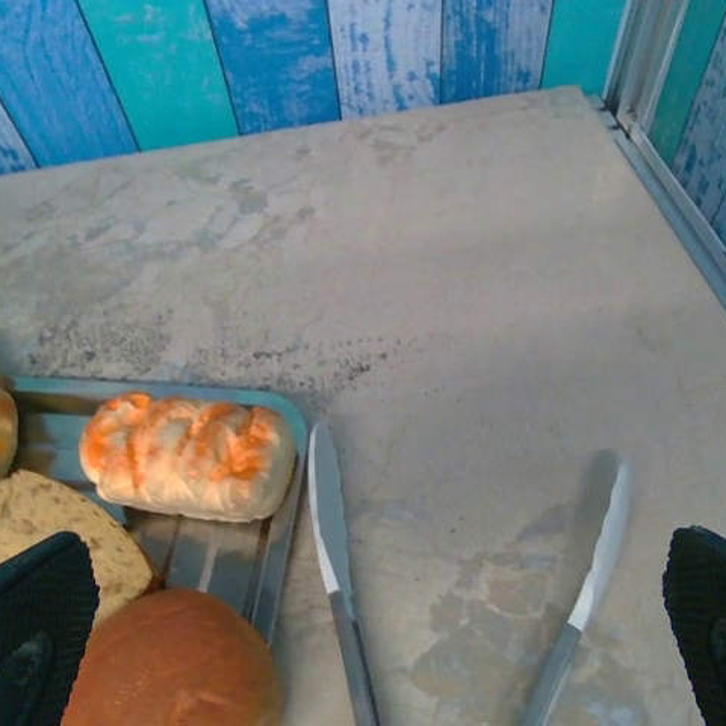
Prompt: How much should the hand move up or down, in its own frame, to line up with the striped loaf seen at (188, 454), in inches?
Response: down by 4.1

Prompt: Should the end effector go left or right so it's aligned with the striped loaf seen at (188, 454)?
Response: left

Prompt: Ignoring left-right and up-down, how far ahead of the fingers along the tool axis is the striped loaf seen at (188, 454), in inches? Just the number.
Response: 6.5

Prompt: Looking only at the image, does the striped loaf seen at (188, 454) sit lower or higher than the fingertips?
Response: higher

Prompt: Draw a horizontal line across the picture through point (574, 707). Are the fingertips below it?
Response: no

